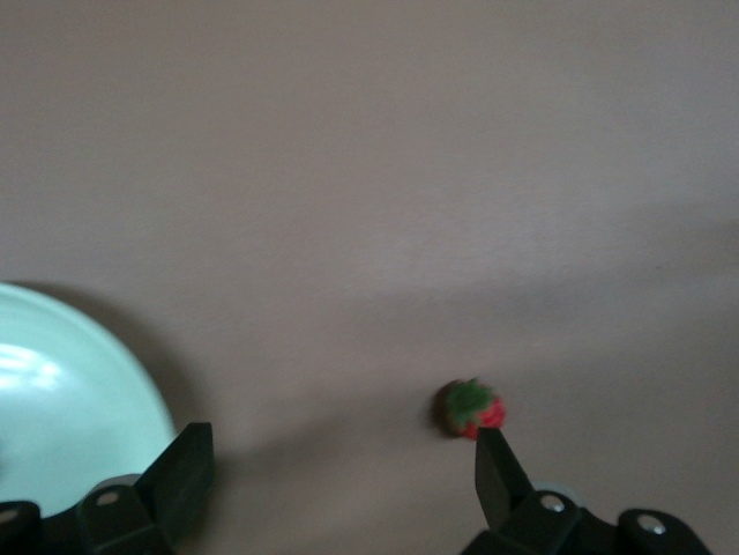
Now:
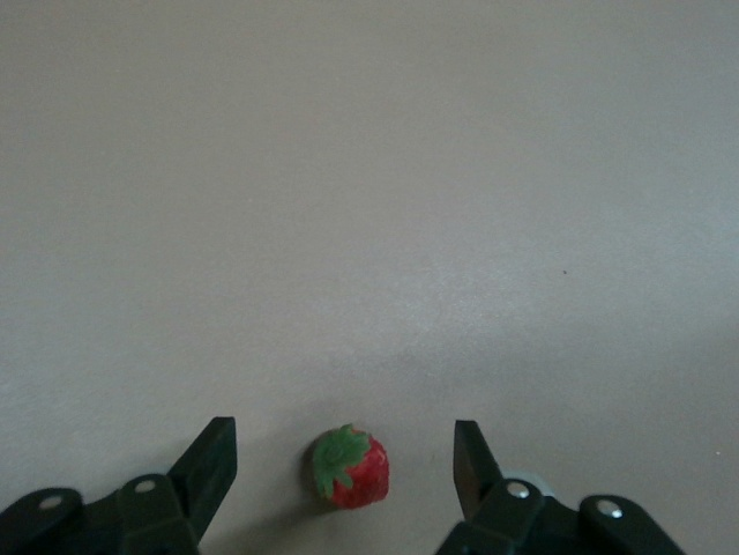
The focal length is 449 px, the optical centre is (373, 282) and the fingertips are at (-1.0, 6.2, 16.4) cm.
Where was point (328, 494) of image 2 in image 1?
[461, 429]
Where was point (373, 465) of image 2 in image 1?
[496, 412]
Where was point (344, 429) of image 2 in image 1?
[472, 382]
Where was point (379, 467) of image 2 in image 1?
[499, 414]
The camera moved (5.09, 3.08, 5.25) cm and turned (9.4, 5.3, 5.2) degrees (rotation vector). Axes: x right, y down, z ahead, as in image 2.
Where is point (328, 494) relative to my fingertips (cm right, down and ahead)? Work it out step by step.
Same point in image 1: (461, 429)
Lens distortion: small
Without the rotation = (461, 429) rotated by (-9.4, -5.3, -5.2) degrees = (440, 505)
Shift in x = 440 - 328 = 112 px
Pixels from centre = 440 - 373 = 67 px
Depth = (focal length × move right - pixels from centre × move ahead) / shift = (449 × 5.09 - 67 × 5.25) / 112 = (2285.41 - 351.75) / 112 = 1933.66 / 112 = 17.3 cm
Right of the camera = (x - centre x) × depth / focal length = (328 - 373) × 17.3 / 449 = -1.7 cm
Down from the camera = (y - centre y) × depth / focal length = (494 - 282) × 17.3 / 449 = 8.2 cm
From the fingertips = (right, down, depth) - fingertips = (-1.7, 8.2, 17.3) - (-1.0, 6.2, 16.4) = (-0.7, 2.0, 0.9) cm
If I closed now, would that point be between the fingertips? no
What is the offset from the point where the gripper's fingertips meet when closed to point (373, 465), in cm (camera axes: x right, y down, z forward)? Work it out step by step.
Same point in image 1: (496, 412)
Lens distortion: small
Without the rotation = (496, 412) rotated by (-9.4, -5.3, -5.2) degrees = (473, 482)
Shift in x = 473 - 373 = 100 px
Pixels from centre = 473 - 373 = 100 px
Depth = (focal length × move right - pixels from centre × move ahead) / shift = (449 × 5.09 - 100 × 5.25) / 100 = (2285.41 - 525) / 100 = 1760.41 / 100 = 17.6 cm
Right of the camera = (x - centre x) × depth / focal length = (373 - 373) × 17.6 / 449 = 0.0 cm
Down from the camera = (y - centre y) × depth / focal length = (465 - 282) × 17.6 / 449 = 7.2 cm
From the fingertips = (right, down, depth) - fingertips = (0.0, 7.2, 17.6) - (-1.0, 6.2, 16.4) = (1.0, 1.0, 1.2) cm
If I closed now, would that point be between the fingertips? maybe
